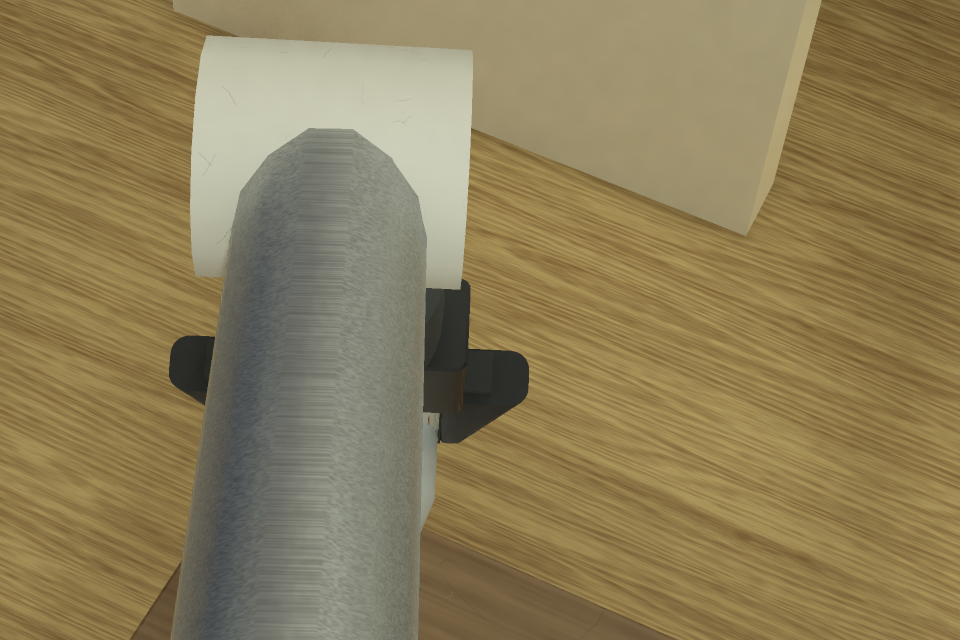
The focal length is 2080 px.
Prompt: What is the depth value of the spot at pixel (716, 474), in meters?
Response: 2.0 metres

Prompt: The spot at pixel (443, 226) nearer to the lens than the spot at pixel (504, 23)?
Response: yep

Prompt: closest to cam between the spot at pixel (377, 98) and the spot at pixel (800, 27)?
Response: the spot at pixel (377, 98)

